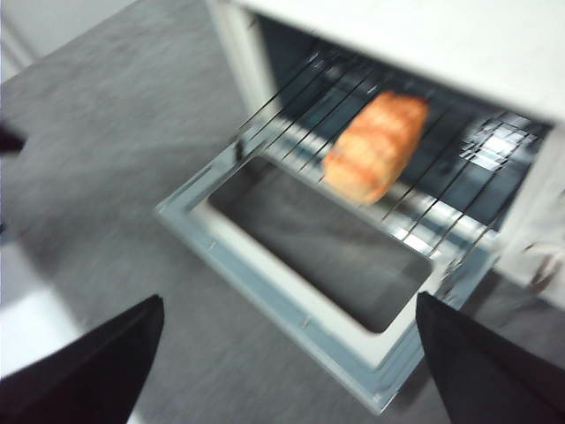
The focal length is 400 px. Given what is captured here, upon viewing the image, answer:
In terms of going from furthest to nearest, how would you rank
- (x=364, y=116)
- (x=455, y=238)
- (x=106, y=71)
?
1. (x=106, y=71)
2. (x=455, y=238)
3. (x=364, y=116)

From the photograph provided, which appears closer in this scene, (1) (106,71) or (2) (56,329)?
(2) (56,329)

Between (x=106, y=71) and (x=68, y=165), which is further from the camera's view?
(x=106, y=71)

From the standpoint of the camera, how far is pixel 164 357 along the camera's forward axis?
0.375 m

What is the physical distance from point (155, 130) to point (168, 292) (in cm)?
24.8

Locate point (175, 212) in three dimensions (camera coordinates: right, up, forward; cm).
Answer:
(-12.0, -0.2, 41.6)

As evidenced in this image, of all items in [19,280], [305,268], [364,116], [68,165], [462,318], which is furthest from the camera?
[68,165]

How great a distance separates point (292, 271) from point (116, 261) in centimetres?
19.9

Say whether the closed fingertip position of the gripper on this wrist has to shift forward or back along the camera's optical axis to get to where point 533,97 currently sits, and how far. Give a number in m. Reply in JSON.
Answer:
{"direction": "forward", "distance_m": 0.086}

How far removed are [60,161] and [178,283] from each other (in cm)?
27.7

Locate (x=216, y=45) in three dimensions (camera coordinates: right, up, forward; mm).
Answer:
(-116, 264, 638)

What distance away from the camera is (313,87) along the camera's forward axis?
47.8 centimetres

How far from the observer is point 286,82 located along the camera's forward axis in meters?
0.441

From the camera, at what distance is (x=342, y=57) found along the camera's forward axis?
0.471 meters

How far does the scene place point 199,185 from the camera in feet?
1.432

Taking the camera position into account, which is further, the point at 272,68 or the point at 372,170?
the point at 272,68

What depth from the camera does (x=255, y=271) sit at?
0.370m

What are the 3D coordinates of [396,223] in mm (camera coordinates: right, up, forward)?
(101, -12, 374)

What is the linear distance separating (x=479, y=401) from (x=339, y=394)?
270 millimetres

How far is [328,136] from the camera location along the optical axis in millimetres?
463

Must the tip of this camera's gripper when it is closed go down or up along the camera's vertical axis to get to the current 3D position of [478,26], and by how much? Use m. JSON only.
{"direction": "up", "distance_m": 0.124}

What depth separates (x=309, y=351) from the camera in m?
0.357

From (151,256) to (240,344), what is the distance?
147 mm

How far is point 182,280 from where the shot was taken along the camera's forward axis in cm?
41.8

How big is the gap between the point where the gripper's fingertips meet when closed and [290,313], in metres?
0.228

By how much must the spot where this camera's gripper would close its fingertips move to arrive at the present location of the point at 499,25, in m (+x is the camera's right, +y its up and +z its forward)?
(0.101, 0.120, 0.072)

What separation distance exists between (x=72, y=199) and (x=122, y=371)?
1.554 feet
